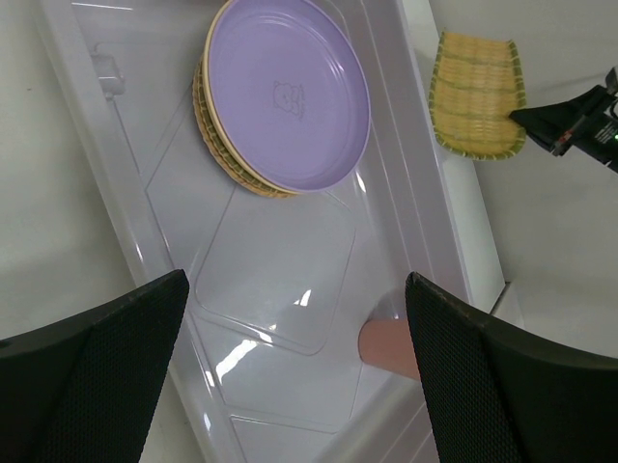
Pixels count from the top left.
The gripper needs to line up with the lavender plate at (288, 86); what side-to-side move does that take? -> 18 mm to the left.
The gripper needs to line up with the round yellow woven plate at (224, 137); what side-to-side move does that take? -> 68 mm to the left.
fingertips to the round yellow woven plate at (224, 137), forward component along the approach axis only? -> That'd be 188 mm.
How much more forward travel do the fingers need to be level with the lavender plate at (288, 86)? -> Approx. 286 mm.
